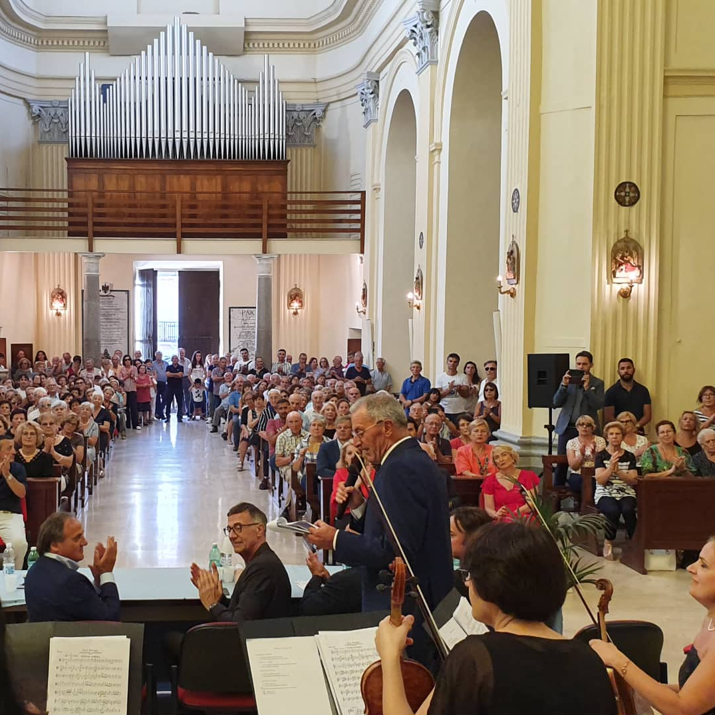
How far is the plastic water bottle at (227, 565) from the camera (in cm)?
561.5
